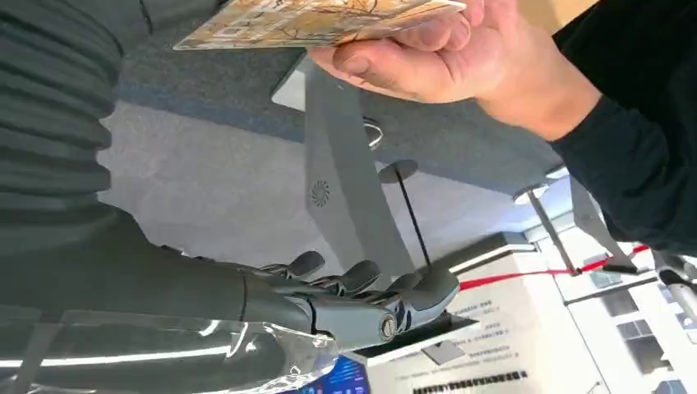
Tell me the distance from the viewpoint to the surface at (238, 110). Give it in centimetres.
The camera sees the surface at (238, 110) at a depth of 152.7 centimetres.
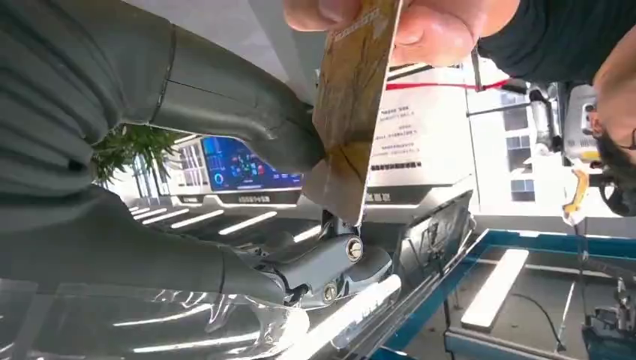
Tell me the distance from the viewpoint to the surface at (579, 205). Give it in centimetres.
The camera sees the surface at (579, 205) at a depth of 154.4 centimetres.
